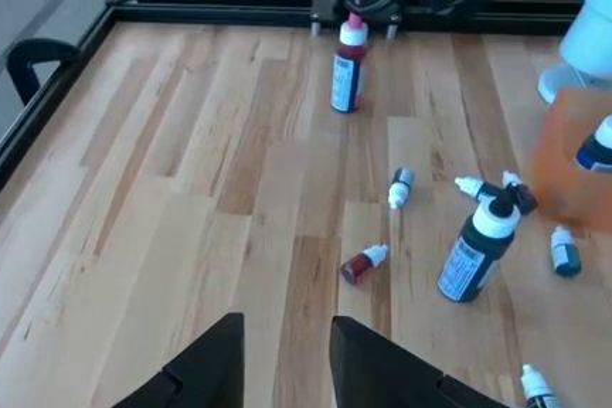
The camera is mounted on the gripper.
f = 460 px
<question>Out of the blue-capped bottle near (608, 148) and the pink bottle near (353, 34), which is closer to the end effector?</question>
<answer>blue-capped bottle</answer>
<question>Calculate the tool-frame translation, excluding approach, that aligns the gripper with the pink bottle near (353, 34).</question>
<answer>right by 9.0 cm, up by 11.3 cm</answer>
